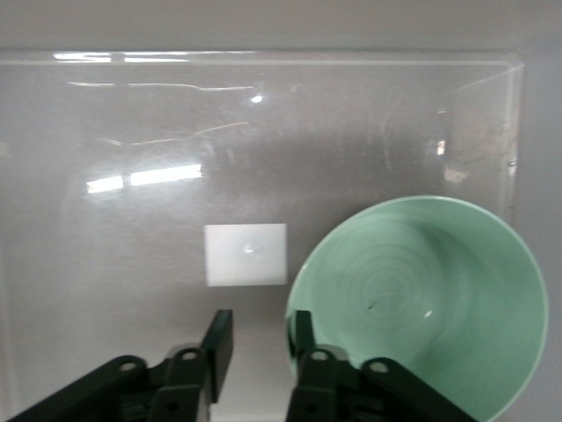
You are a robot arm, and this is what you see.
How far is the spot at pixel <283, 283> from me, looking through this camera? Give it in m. 0.196m
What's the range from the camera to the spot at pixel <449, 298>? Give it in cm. 19.9cm
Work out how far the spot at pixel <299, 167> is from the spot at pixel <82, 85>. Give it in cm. 12.2cm
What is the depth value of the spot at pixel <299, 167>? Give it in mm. 187mm
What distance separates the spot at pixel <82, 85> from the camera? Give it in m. 0.176m
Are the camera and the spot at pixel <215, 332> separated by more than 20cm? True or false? false
